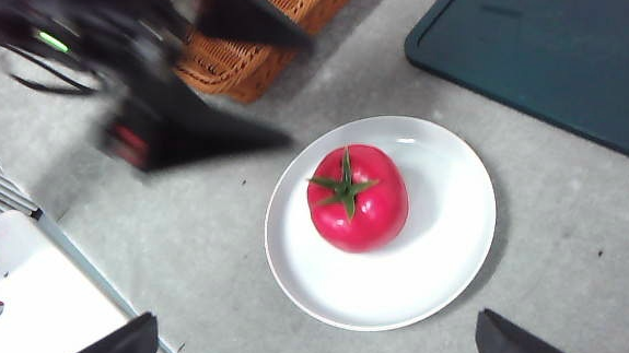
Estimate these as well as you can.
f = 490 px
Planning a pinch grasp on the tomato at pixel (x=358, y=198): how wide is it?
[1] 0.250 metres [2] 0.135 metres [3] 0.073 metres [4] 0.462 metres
[3] 0.073 metres
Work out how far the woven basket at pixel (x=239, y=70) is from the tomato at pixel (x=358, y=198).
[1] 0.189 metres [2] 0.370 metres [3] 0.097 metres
[1] 0.189 metres
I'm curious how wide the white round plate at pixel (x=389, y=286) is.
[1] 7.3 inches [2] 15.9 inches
[1] 7.3 inches
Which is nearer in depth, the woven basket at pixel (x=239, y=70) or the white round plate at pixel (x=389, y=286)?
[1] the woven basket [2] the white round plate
[2] the white round plate
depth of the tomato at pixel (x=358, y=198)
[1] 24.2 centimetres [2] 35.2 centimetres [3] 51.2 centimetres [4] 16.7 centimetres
[2] 35.2 centimetres
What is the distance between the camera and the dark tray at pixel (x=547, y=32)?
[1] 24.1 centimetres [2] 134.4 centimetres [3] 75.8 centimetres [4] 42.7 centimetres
[4] 42.7 centimetres
